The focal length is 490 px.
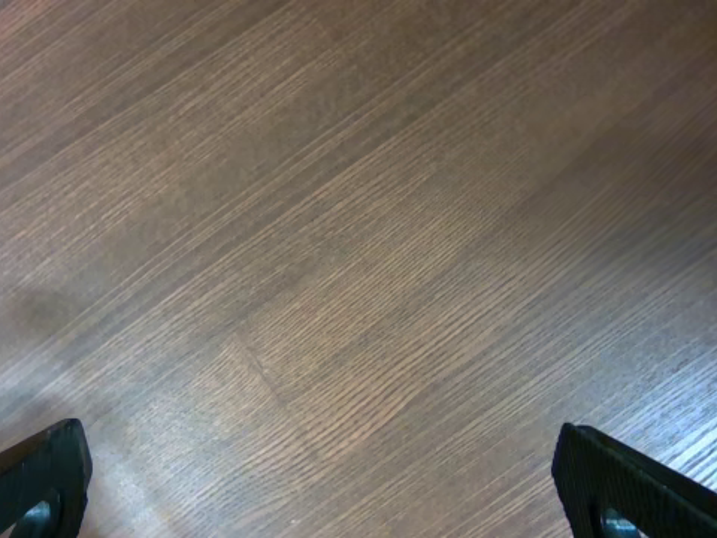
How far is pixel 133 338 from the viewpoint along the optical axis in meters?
0.304

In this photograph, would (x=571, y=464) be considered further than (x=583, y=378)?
No

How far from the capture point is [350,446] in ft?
0.970

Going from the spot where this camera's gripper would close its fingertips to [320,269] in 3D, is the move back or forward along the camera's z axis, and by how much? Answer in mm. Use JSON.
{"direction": "forward", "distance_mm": 213}

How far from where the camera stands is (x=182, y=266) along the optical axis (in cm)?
30.8

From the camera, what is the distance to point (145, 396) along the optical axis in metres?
0.300

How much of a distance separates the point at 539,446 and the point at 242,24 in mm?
333

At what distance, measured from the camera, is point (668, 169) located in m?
0.312

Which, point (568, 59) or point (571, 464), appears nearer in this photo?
point (571, 464)

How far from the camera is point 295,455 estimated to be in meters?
0.295

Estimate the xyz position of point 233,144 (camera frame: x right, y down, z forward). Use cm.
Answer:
(-8.3, -8.3, 31.7)

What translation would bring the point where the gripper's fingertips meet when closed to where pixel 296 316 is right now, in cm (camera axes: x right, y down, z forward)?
(-3.4, -0.5, 21.0)

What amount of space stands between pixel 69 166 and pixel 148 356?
0.461 feet

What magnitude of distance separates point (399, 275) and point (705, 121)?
8.55 inches

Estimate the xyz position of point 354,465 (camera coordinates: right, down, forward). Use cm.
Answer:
(-0.3, 11.9, 29.4)

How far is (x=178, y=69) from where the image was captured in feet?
1.061

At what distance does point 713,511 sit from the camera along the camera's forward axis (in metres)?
0.063

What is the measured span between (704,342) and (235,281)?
0.948 feet

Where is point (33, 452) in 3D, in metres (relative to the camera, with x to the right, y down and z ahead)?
(-0.052, 0.029, 0.074)

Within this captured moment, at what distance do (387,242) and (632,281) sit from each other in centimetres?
15.2

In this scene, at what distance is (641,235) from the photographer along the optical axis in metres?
0.308

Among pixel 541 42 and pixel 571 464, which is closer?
pixel 571 464

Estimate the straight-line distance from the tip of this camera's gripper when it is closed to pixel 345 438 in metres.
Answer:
0.213

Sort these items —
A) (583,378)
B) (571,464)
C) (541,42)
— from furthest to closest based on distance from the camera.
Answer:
1. (541,42)
2. (583,378)
3. (571,464)

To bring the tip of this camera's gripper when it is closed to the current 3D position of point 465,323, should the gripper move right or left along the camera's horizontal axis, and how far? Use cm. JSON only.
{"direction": "right", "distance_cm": 7.1}

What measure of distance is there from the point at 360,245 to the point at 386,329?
2.16 inches

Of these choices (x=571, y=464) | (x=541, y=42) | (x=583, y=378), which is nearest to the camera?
(x=571, y=464)
